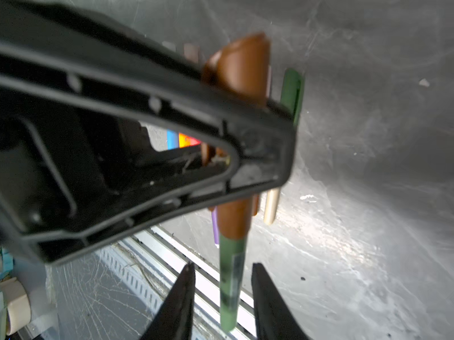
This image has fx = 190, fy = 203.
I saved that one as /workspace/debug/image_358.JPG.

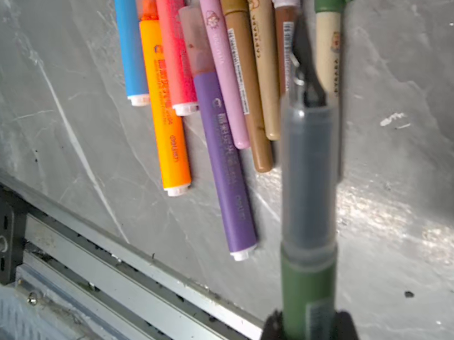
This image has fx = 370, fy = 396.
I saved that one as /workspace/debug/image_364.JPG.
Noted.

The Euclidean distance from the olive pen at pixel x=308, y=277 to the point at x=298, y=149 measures 0.027 m.
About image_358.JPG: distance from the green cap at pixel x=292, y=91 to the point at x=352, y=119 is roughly 0.053 m
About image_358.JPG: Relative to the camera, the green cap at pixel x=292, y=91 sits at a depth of 0.166 m.
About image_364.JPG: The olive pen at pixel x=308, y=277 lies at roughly 0.077 m from the camera.
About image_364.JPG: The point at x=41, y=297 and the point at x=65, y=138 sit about 0.124 m from each other.
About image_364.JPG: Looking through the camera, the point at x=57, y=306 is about 0.339 m away.
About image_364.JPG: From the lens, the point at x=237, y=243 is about 0.210 m away.
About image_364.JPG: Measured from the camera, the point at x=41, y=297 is 0.348 m away.
